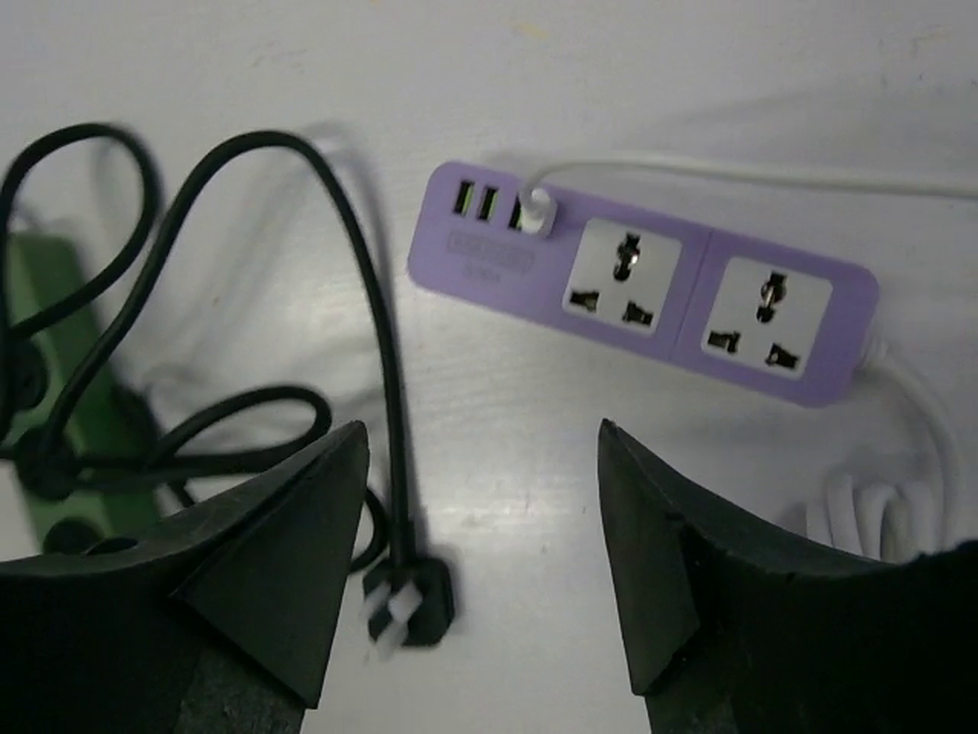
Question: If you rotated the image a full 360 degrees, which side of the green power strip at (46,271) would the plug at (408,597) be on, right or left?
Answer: right

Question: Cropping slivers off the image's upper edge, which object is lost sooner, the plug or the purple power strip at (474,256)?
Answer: the purple power strip

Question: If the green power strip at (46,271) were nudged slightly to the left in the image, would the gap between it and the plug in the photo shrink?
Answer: no

